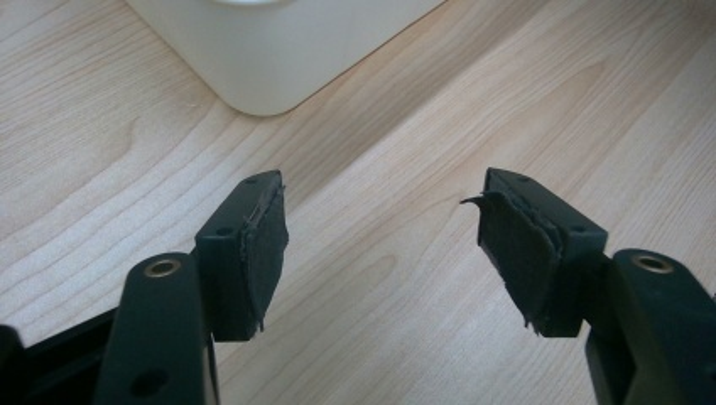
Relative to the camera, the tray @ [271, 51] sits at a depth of 13.8 cm.
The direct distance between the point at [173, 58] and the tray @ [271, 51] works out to 8.2 cm.
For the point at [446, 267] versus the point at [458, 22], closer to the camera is the point at [446, 267].
